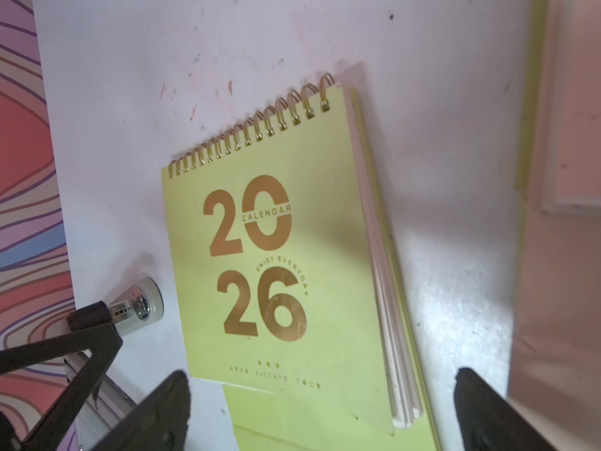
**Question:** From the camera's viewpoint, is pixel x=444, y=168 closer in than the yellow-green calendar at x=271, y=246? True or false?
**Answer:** true

